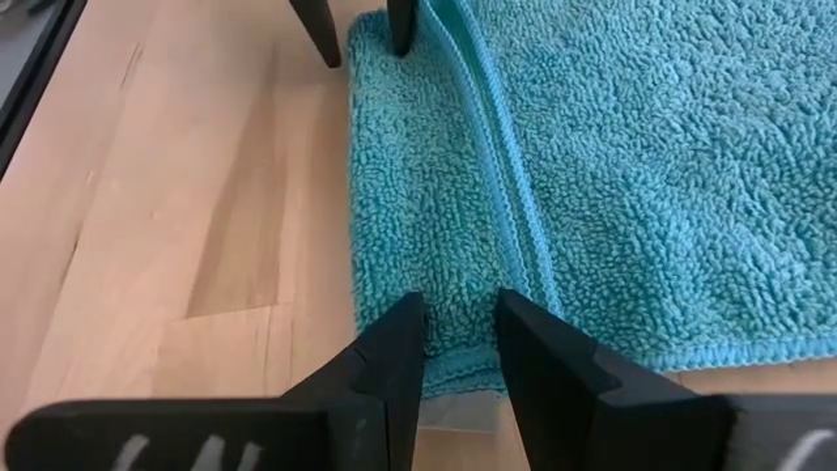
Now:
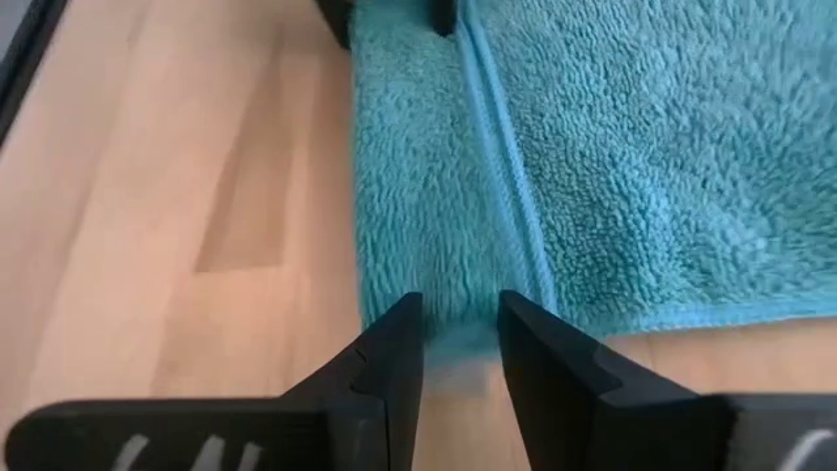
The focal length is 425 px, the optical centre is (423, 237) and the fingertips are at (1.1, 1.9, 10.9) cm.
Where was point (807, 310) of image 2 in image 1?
out of view
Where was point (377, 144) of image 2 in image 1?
[374, 164]
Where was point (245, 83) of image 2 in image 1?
[240, 111]
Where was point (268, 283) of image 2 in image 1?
[264, 323]
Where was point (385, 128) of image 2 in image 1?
[383, 148]
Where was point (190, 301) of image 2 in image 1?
[180, 349]
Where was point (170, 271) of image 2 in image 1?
[162, 315]
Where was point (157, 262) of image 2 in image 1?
[145, 306]
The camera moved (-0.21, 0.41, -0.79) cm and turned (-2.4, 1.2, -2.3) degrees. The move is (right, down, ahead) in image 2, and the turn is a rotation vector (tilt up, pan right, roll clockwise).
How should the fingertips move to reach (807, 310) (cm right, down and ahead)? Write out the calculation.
In image 1: out of view, so can't triangulate
Depth by eye ~ 10.3 cm
Right of the camera = (x - centre x) * depth / focal length = (807 - 423) * 10.3 / 425 = 9.3 cm
Down from the camera = (y - centre y) * depth / focal length = (310 - 237) * 10.3 / 425 = 1.8 cm
Offset = (right, down, depth) - fingertips = (9.3, 1.8, 10.3) - (1.1, 1.9, 10.9) = (8.2, -0.1, -0.6) cm
Would closing now pinch that exact spot? no
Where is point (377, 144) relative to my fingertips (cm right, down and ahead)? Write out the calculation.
In image 1: (374, 164)
Lens distortion: small
Corrected for the turn = (374, 164) rotated by (2.4, -1.2, 2.3) degrees = (368, 143)
Parallax in x = 368 - 377 = -9 px, too small to triangulate
Depth by eye ~ 13.7 cm
Right of the camera = (x - centre x) * depth / focal length = (377 - 423) * 13.7 / 425 = -1.5 cm
Down from the camera = (y - centre y) * depth / focal length = (144 - 237) * 13.7 / 425 = -3.0 cm
Offset = (right, down, depth) - fingertips = (-1.5, -3.0, 13.7) - (1.1, 1.9, 10.9) = (-2.6, -4.9, 2.8) cm
Would closing now pinch that exact spot? no
